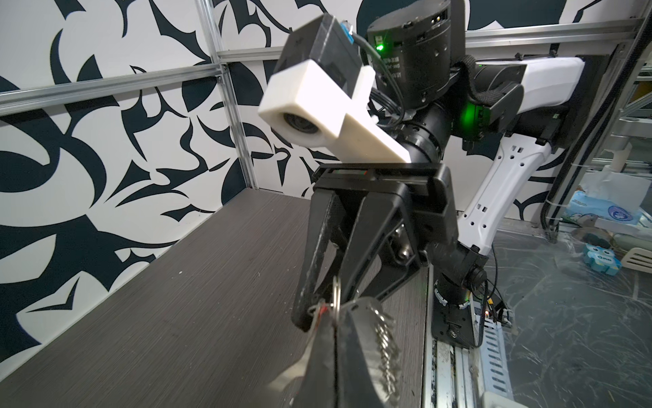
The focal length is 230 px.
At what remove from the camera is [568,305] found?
0.457 meters

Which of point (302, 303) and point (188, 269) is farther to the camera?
point (188, 269)

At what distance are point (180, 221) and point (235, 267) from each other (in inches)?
11.14

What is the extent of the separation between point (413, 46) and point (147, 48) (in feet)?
2.412

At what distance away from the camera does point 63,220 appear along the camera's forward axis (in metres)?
0.490

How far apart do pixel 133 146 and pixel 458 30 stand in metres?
0.744

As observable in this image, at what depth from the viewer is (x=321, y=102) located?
0.096 metres

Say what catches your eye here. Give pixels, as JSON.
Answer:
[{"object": "keyring", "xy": [367, 318]}]

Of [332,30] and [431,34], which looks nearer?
[332,30]

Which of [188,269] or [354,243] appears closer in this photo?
[354,243]

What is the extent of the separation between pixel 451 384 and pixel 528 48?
644mm

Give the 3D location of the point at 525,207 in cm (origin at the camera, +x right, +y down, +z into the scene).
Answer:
(55.3, 3.5, 66.0)

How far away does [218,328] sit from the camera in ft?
1.533

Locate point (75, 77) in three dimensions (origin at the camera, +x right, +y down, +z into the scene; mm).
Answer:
(-542, -228, 476)

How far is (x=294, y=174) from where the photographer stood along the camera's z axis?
2.944ft

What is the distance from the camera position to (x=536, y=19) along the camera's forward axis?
1.545 feet

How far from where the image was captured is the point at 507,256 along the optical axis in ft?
1.864

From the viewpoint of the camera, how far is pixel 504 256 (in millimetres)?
569
